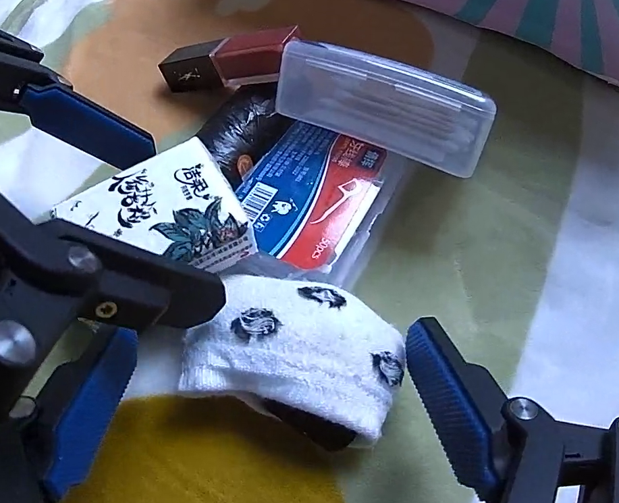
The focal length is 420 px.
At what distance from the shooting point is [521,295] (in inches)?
5.98

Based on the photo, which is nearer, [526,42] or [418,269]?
[418,269]

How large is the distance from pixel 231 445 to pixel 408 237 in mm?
104

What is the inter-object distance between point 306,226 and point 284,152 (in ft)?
0.124

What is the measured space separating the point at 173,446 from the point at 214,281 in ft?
0.201

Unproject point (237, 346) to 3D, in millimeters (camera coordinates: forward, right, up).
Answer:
(113, -20, -27)

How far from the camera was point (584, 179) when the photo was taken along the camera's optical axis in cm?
16.9

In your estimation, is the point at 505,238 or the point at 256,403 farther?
the point at 505,238

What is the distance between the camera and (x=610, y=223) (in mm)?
160

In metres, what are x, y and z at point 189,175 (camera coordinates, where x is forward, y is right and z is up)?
(0.130, -0.039, 0.025)

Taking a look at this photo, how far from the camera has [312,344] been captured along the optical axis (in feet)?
0.366

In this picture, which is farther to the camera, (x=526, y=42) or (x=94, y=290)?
(x=526, y=42)

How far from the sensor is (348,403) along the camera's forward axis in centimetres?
10.5

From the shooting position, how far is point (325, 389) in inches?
4.18

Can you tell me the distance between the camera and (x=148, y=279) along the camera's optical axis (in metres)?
0.087

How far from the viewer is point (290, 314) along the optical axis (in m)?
0.116

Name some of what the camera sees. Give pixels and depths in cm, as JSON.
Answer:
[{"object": "rolled white sock", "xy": [302, 354], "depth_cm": 11.0}, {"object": "striped blanket", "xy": [605, 258], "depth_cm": 15.3}, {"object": "tissue pack", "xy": [160, 198], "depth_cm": 12.5}]

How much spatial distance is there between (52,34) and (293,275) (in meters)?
0.276
